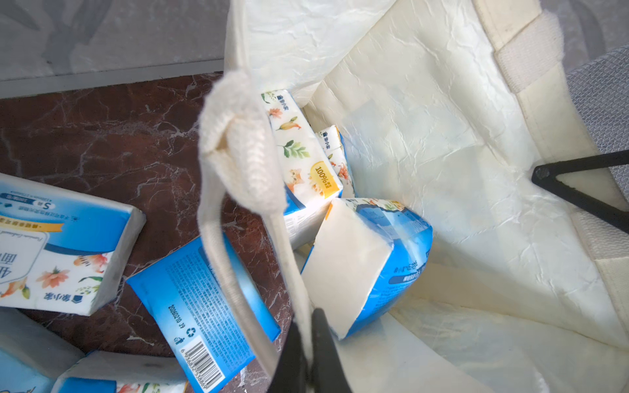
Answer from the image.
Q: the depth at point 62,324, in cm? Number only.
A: 22.2
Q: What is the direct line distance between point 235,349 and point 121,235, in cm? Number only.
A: 14.9
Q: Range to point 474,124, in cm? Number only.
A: 19.5
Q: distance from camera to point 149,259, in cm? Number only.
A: 26.2
